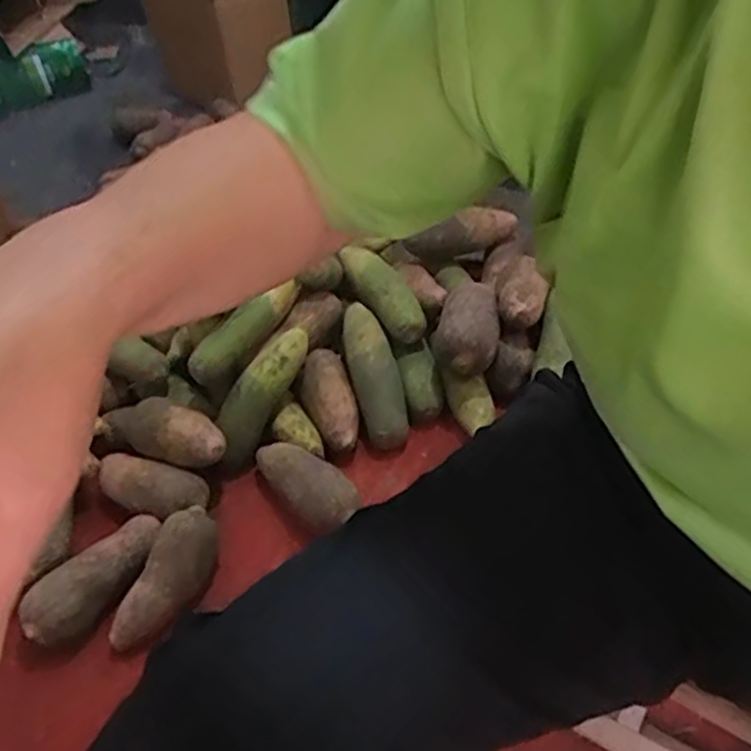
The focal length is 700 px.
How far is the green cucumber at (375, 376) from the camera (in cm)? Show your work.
Endpoints: (353, 303), (396, 448)
Actual size: about 19.4 cm
Size in pixels = sqrt((396 - 353)^2 + (448 - 303)^2) = 151 px
Depth = focal length * actual size / size in pixels = 700 * 19.4 / 151 = 89.9 cm
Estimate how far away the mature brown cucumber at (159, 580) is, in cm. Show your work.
Endpoints: (200, 506), (121, 653)
Actual size: about 17.7 cm
Size in pixels = sqrt((200 - 121)^2 + (653 - 506)^2) = 167 px
Depth = focal length * actual size / size in pixels = 700 * 17.7 / 167 = 74.2 cm
